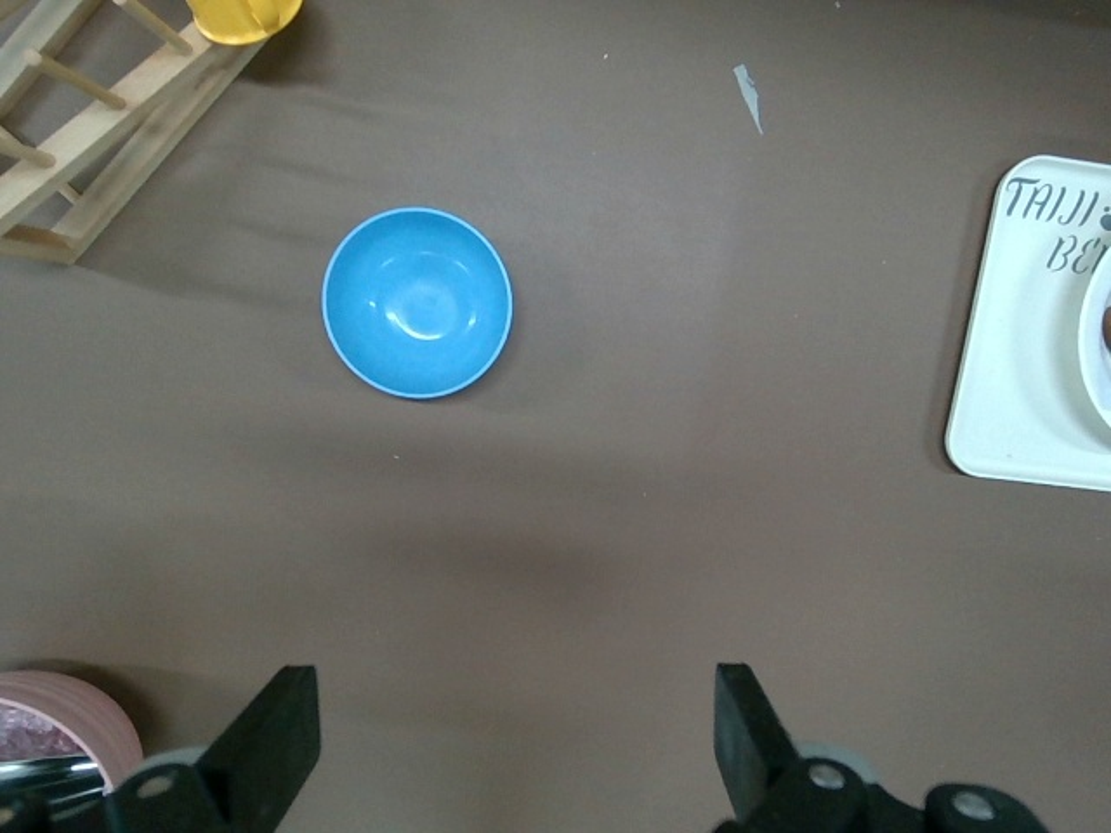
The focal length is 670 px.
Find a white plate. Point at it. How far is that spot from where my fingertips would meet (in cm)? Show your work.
Where the fingertips would meet: pixel (519, 678), depth ≈ 16.4 cm
White plate: pixel (1025, 420), depth ≈ 57.0 cm
Forward = object depth - fingertip depth = 57.0 - 16.4 = 40.6 cm
Right of the fingertips ≈ 40.7 cm
Down from the fingertips ≈ -6.5 cm
Straight-line distance = √(forward² + right² + down²) = √(40.6² + 40.7² + (-6.5)²) = 57.9 cm
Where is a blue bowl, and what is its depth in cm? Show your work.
Pixel: (419, 295)
Edges: (417, 209), (417, 398)
Size in pixels = 398 - 209 = 189 px
True size ≈ 13.6 cm
Distance from the camera = focal length · true size / size in pixels = 670 · 13.6 / 189 = 48.2 cm
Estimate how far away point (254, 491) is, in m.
0.544
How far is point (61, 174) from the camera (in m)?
0.435
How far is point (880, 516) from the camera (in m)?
0.578
